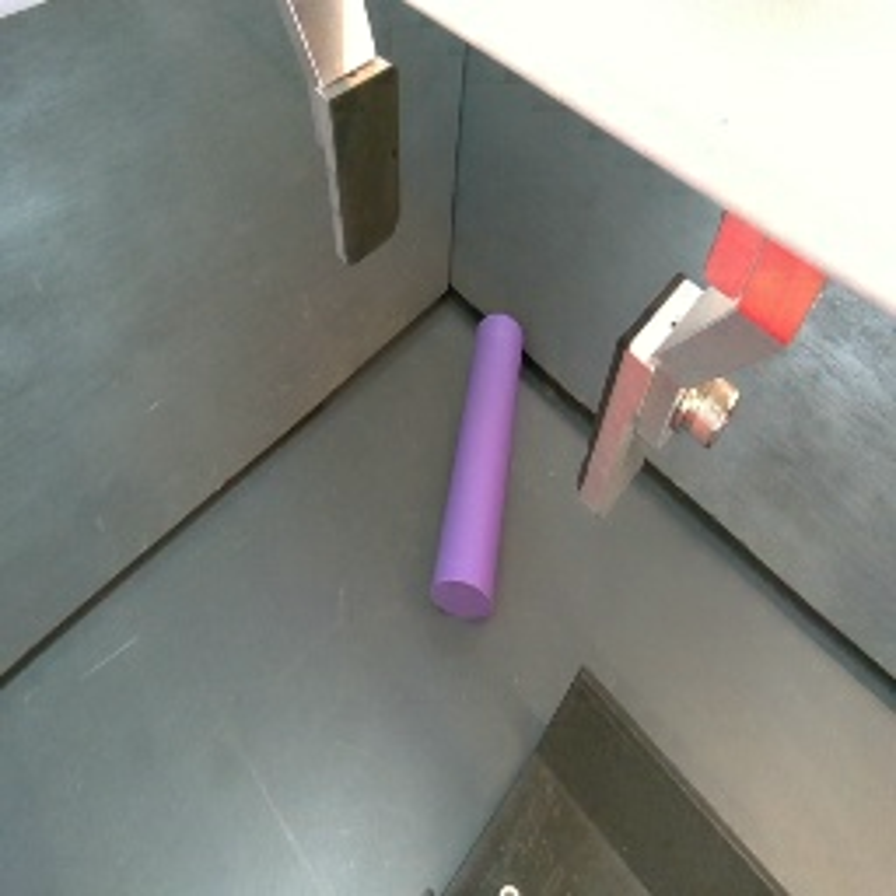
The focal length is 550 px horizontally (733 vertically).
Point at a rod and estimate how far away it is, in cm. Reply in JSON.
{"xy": [481, 463], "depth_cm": 30.9}
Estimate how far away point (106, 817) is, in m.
0.254
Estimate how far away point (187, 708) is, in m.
0.277
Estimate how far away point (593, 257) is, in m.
0.355
